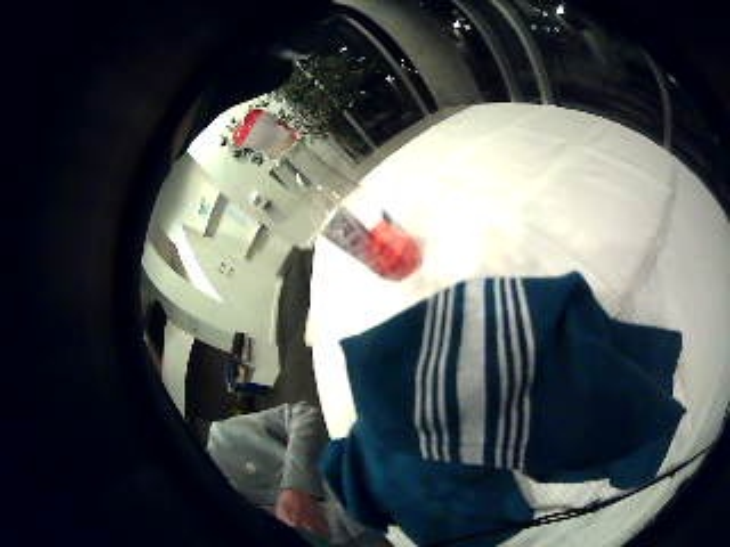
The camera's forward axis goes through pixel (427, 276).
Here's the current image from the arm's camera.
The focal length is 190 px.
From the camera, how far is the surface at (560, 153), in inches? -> Estimated at 8.1 in.
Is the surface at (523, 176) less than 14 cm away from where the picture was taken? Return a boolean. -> false
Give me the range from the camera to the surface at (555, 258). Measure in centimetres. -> It's roughly 14.0 cm from the lens.
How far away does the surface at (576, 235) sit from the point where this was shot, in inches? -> 5.4 in from the camera.
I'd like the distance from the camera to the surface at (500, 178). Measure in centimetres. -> About 23.3 cm from the camera.
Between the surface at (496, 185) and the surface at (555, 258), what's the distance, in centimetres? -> That's roughly 14.4 cm.
